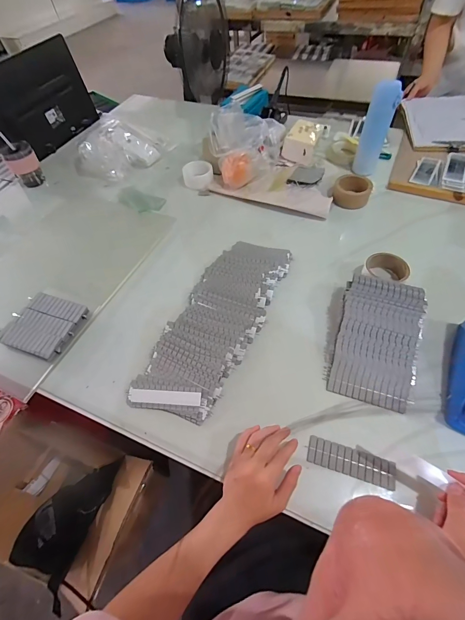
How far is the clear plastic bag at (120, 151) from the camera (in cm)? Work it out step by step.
Opposite edges: (86, 136), (150, 166)
True span ≈ 22.5 cm
Apparent span = √((150 - 86)² + (166 - 136)²) = 71 px
Focal length ≈ 300 px
Distance = focal length × true span / apparent span = 300 × 22.5 / 71 = 95.1 cm
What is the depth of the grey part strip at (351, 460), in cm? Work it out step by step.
Opposite edges: (307, 446), (395, 477)
True span ≈ 14.1 cm
Apparent span = √((395 - 307)² + (477 - 446)²) = 93 px
Distance = focal length × true span / apparent span = 300 × 14.1 / 93 = 45.5 cm
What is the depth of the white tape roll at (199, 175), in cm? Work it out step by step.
Opposite edges: (182, 175), (213, 175)
True span ≈ 9.2 cm
Apparent span = 213 - 182 = 31 px
Distance = focal length × true span / apparent span = 300 × 9.2 / 31 = 89.0 cm
